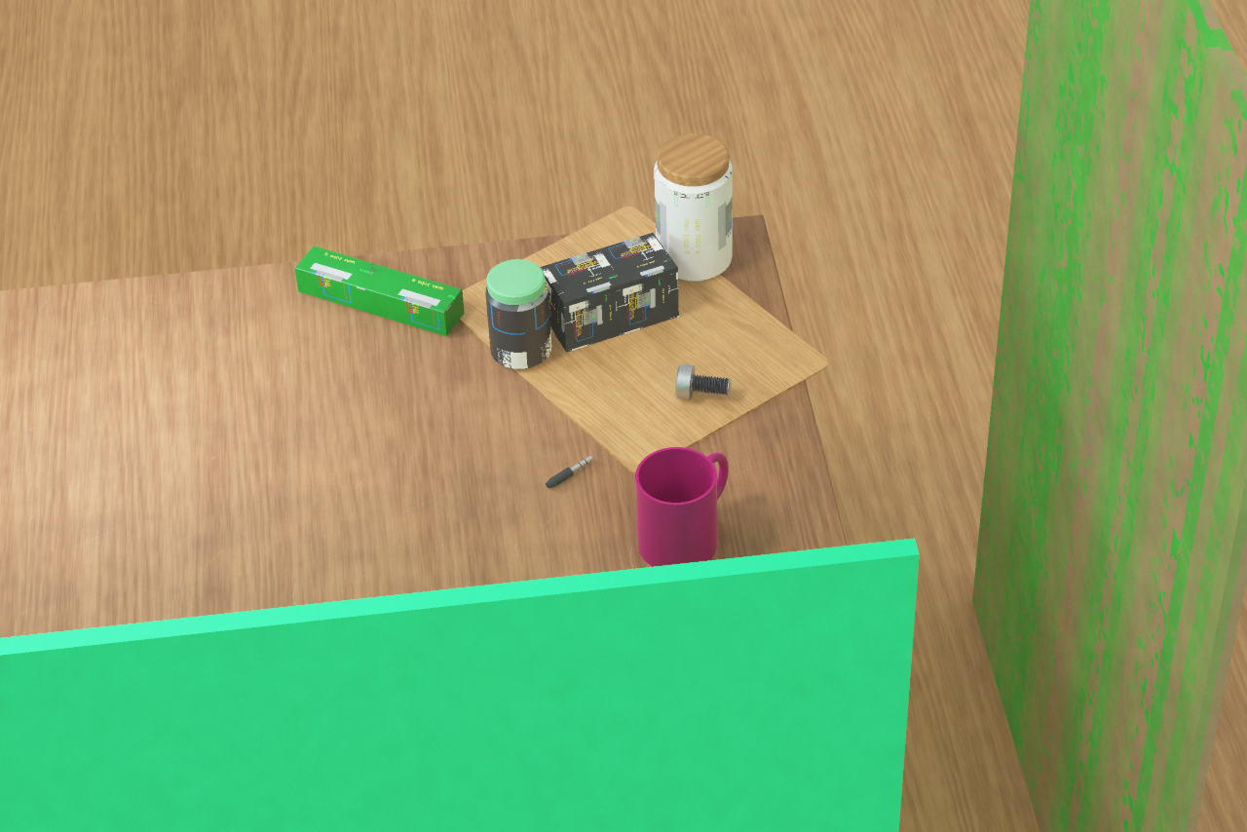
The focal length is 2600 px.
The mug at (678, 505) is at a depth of 2.56 meters.
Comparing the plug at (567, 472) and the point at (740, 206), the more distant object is the point at (740, 206).
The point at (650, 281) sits 2.85 meters from the camera.
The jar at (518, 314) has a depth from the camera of 2.79 meters.
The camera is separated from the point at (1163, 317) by 2.49 meters.
